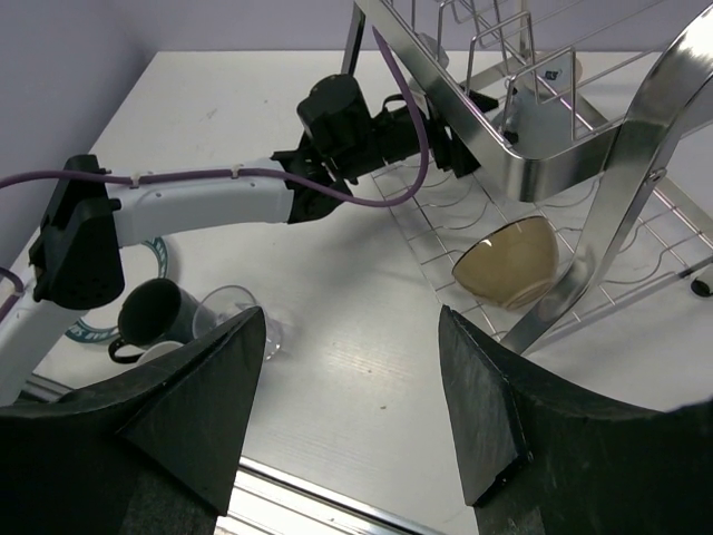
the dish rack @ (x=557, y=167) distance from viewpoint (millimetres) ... 184
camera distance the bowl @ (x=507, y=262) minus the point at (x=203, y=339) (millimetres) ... 301
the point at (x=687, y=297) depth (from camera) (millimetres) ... 476
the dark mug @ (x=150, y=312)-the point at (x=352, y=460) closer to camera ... point at (x=352, y=460)
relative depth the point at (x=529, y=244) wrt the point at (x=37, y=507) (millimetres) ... 358
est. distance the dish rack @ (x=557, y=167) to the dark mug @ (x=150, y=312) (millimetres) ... 557
